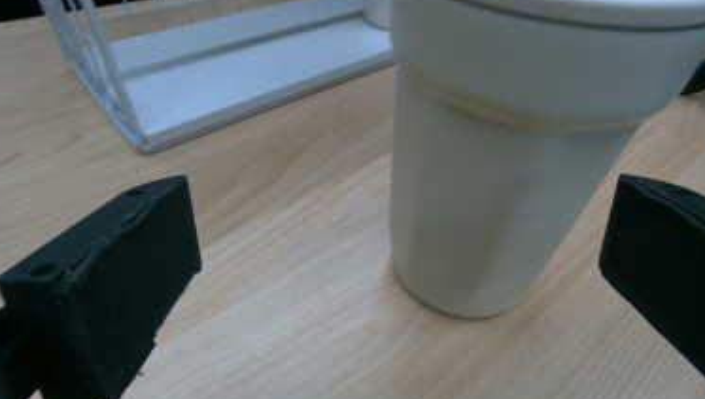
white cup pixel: (518,142)
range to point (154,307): 7.2 cm
